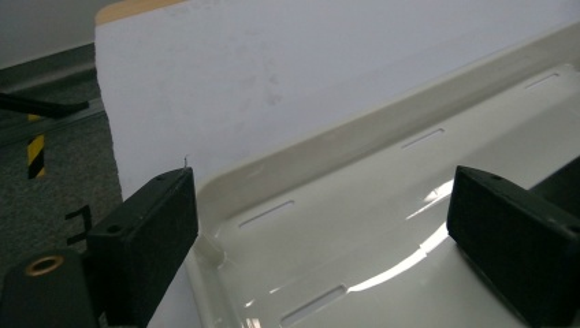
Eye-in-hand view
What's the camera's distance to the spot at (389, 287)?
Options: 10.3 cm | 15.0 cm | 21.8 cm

15.0 cm

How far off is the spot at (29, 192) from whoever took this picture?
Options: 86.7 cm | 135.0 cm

86.7 cm

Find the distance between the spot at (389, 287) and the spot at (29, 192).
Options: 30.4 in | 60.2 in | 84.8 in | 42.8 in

42.8 in

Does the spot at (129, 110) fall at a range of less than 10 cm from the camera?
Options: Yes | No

No

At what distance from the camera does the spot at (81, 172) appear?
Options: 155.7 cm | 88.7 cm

88.7 cm

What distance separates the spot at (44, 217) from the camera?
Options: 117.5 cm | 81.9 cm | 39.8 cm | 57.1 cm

81.9 cm

